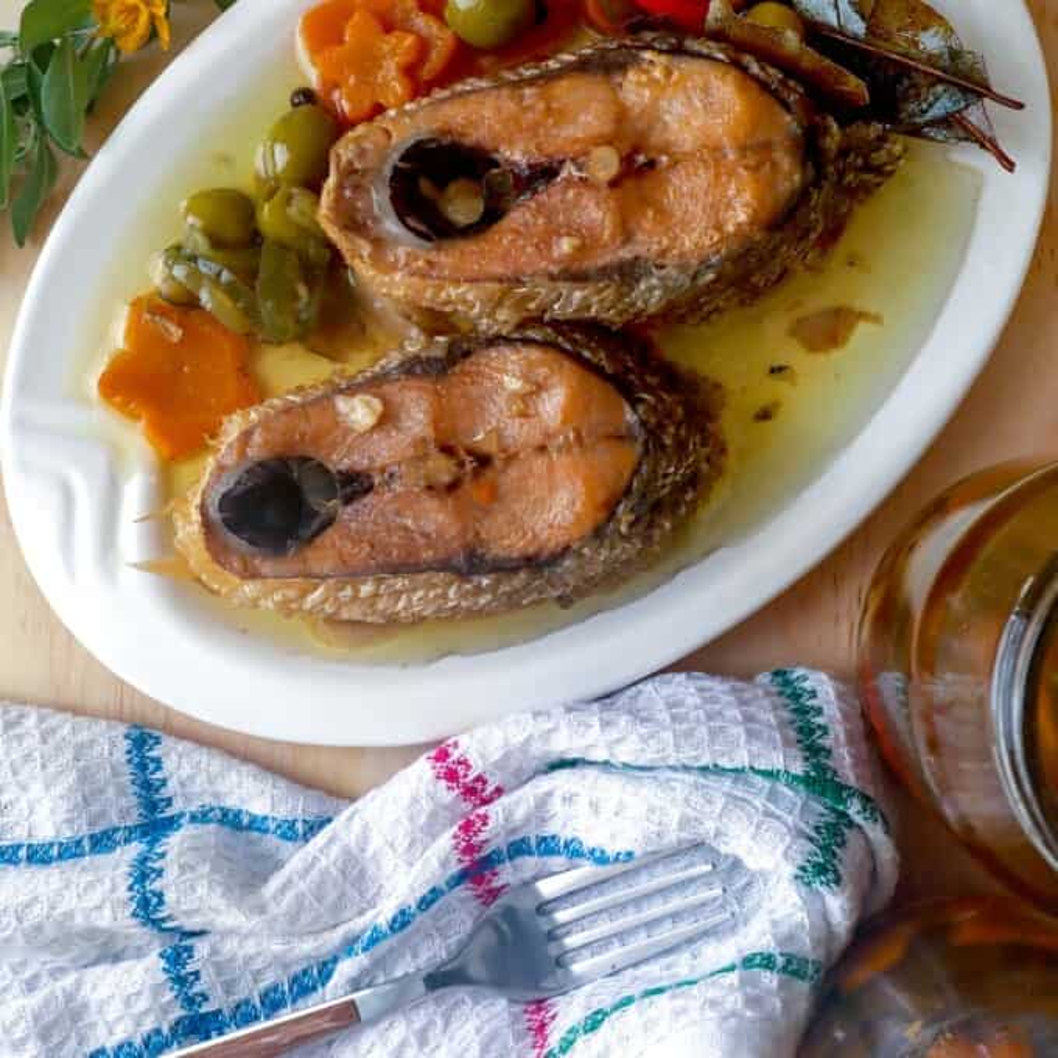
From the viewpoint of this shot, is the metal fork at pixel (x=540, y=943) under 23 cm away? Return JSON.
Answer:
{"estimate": false}
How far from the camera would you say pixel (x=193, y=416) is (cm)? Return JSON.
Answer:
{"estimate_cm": 50.2}
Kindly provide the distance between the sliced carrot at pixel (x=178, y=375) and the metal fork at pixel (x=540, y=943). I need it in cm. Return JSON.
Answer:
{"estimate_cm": 16.7}
